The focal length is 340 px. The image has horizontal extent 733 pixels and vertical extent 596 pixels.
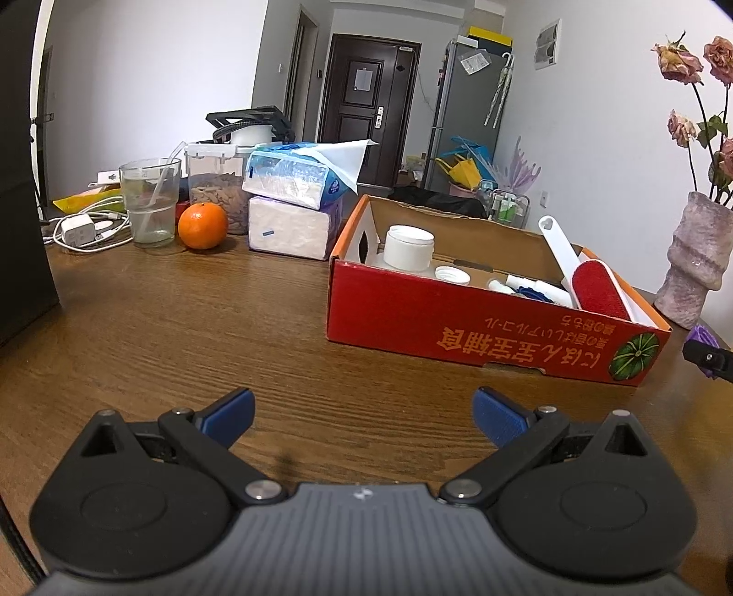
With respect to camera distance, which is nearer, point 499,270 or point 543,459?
point 543,459

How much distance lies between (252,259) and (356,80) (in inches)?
174.03

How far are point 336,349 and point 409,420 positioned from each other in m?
0.082

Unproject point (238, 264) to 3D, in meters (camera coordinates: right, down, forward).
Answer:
(-0.139, -0.045, 0.357)

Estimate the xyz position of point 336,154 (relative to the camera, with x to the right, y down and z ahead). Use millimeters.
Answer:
(-35, -186, 393)

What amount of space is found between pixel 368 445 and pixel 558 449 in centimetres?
12.6

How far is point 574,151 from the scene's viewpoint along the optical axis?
4.244 ft

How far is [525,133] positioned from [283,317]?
7.567 feet

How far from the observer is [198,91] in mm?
2042

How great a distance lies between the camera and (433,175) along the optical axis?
2.745 metres

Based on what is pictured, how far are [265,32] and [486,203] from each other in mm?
2063

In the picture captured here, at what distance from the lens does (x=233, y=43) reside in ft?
6.080

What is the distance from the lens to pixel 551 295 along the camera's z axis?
359 mm

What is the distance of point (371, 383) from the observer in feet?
0.762

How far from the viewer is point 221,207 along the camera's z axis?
14.86 inches

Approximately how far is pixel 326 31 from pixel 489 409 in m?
4.686

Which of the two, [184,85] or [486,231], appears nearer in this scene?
[486,231]

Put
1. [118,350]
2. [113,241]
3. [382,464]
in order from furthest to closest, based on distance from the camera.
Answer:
[113,241] → [118,350] → [382,464]

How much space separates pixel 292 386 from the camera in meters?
0.219

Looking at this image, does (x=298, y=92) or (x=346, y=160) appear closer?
(x=346, y=160)

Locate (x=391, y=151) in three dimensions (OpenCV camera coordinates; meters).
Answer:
(0.340, -2.026, 4.175)

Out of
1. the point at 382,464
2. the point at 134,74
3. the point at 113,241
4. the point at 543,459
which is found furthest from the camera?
the point at 134,74

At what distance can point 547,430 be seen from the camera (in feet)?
0.258
